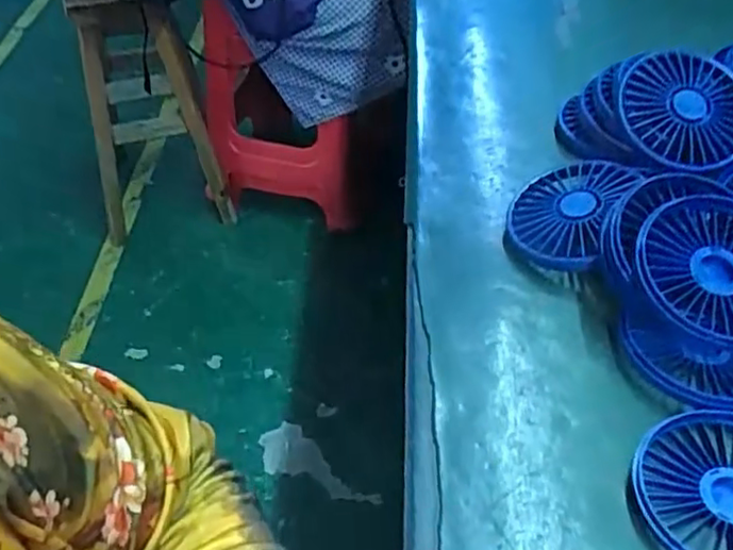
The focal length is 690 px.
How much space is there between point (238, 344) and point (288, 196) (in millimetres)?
319

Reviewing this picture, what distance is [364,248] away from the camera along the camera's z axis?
132.7cm

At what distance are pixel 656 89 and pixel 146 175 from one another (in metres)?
1.208

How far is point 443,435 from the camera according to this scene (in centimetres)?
36.2

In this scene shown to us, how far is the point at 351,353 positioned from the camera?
1.245 meters

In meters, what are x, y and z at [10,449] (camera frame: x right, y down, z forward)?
(-0.109, 0.053, 0.205)

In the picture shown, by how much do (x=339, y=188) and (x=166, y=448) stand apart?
110.1 centimetres

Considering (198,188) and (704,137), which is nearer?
(704,137)

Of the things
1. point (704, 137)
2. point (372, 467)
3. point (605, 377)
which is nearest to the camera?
point (605, 377)

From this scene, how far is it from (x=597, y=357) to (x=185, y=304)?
105.1cm

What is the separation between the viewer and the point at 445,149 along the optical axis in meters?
0.530

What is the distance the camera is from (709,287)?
0.377 meters

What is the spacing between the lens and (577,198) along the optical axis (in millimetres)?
446

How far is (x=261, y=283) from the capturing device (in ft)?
4.364

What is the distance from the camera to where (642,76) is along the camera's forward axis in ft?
1.552

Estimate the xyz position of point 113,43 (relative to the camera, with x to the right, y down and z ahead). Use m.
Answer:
(-0.461, -0.420, 1.273)

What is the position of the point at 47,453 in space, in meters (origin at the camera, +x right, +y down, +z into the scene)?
(-0.106, 0.059, 0.222)

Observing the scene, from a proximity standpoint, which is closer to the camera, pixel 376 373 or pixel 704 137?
pixel 704 137

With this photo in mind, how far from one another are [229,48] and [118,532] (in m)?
1.072

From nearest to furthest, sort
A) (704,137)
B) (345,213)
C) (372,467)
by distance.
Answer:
(704,137)
(372,467)
(345,213)

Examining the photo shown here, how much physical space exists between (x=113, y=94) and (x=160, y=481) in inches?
40.28

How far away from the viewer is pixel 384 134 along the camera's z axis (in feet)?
4.221

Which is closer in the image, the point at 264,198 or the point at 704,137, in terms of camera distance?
the point at 704,137
